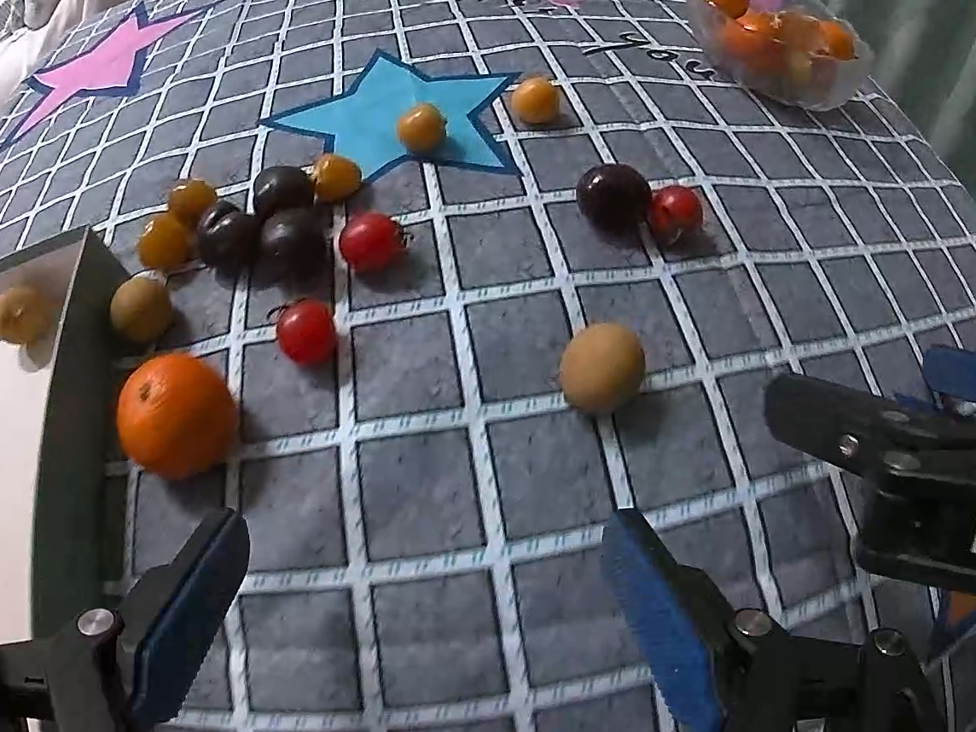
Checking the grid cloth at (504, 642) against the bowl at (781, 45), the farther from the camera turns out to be the bowl.
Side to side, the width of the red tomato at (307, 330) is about 1.9 cm.
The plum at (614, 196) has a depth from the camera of 17.3 cm.
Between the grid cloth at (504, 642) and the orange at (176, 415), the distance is 11.0 cm.
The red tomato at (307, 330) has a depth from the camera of 16.1 cm.
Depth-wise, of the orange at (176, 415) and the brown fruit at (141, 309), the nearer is the orange.
